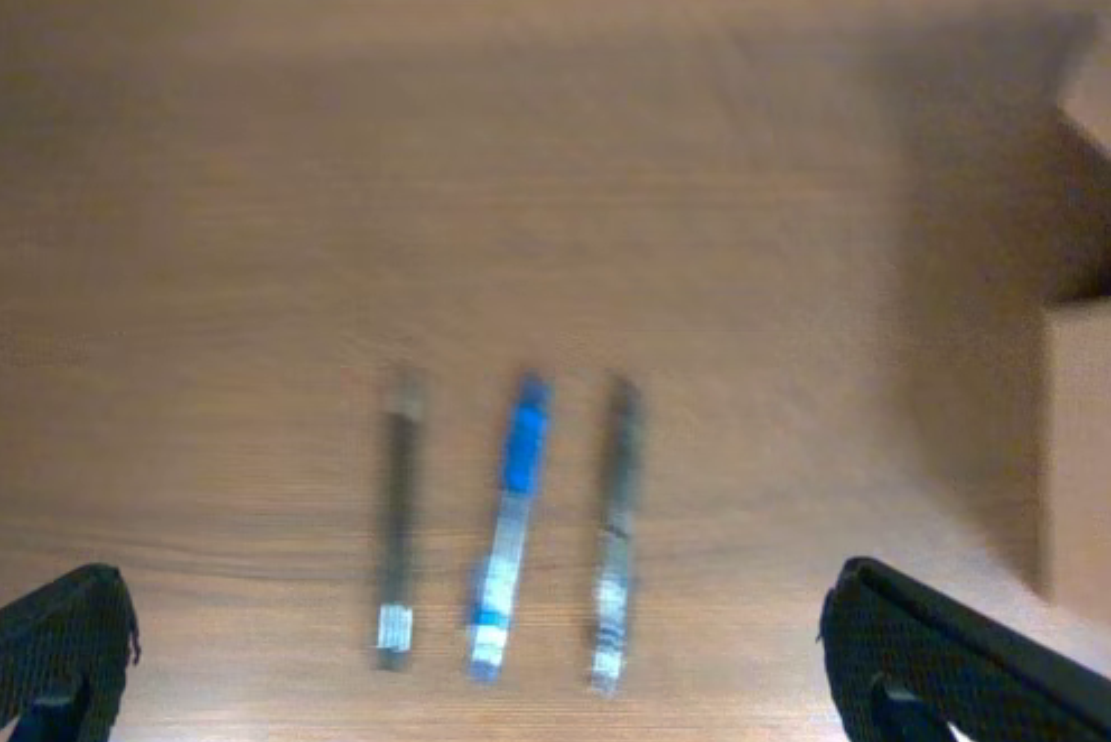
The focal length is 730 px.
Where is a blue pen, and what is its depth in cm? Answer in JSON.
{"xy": [491, 619], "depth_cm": 34.1}
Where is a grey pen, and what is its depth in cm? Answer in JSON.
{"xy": [406, 400], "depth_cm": 35.6}
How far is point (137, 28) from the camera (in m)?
0.39
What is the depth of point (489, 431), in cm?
35.2
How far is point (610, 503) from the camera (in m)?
0.34
